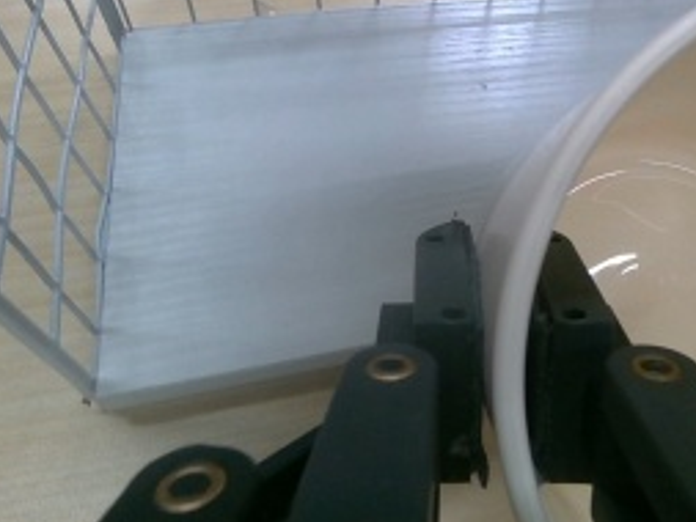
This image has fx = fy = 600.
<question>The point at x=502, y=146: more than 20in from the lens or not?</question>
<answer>No</answer>
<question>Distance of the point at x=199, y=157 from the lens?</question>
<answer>Close to 208mm.</answer>
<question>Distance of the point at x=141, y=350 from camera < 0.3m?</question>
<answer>Yes</answer>
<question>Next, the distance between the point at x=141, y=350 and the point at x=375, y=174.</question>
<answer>They're about 89mm apart.</answer>
